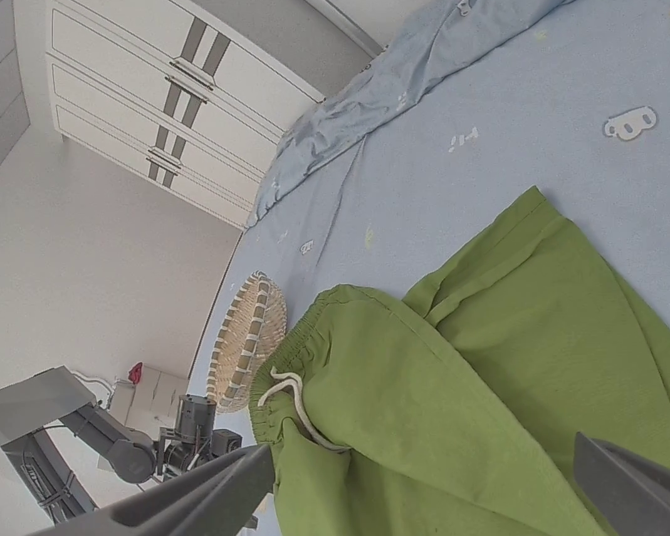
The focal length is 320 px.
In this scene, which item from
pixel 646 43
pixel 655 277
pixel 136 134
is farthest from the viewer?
pixel 136 134

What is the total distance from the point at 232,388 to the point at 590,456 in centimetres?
50.6

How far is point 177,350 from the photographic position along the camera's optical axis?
3.03m

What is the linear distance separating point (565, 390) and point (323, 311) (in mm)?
346

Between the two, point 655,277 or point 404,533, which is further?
point 404,533

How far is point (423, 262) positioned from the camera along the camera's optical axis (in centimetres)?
36.7

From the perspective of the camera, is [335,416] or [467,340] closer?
[467,340]

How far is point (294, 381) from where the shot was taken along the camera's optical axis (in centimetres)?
40.1

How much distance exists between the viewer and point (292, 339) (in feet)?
1.53

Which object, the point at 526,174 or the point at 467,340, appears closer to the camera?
the point at 467,340

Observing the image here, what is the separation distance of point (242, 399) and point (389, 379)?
0.33 meters

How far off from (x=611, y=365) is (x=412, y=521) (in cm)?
19.8

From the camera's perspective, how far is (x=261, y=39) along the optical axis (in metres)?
1.20

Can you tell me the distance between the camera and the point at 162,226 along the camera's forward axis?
2.71 meters

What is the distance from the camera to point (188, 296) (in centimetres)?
292.5

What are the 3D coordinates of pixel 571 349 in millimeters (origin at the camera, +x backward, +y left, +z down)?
(-175, -156, 54)

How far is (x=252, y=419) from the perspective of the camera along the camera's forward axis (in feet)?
1.27

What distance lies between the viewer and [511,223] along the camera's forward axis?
10.42 inches

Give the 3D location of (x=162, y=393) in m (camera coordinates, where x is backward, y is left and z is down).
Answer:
(-2.885, 1.684, 1.139)

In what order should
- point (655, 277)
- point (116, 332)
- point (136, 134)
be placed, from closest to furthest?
1. point (655, 277)
2. point (136, 134)
3. point (116, 332)

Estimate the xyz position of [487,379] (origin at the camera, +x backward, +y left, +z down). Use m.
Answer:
(-0.220, -0.114, 0.086)

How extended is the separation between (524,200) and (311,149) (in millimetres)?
771

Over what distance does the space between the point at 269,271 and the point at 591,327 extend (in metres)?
0.78
